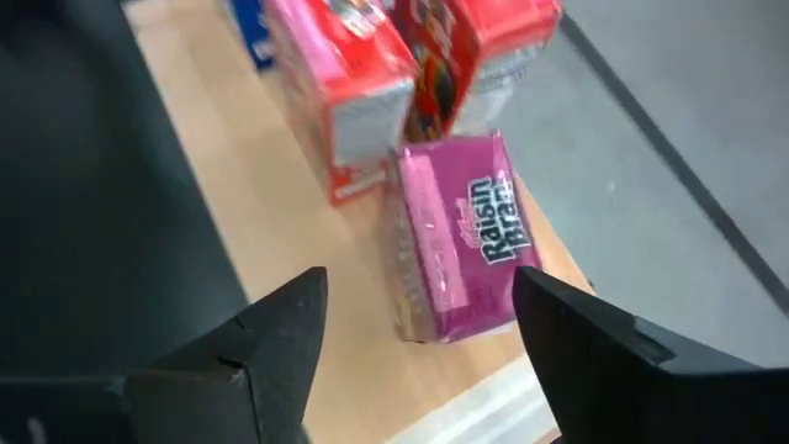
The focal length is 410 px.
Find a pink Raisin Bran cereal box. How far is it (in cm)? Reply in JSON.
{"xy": [464, 242], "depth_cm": 14.0}
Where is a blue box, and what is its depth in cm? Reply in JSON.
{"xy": [253, 24], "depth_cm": 24.5}
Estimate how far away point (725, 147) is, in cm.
132.9
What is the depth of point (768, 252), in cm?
122.2
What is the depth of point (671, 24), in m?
1.488
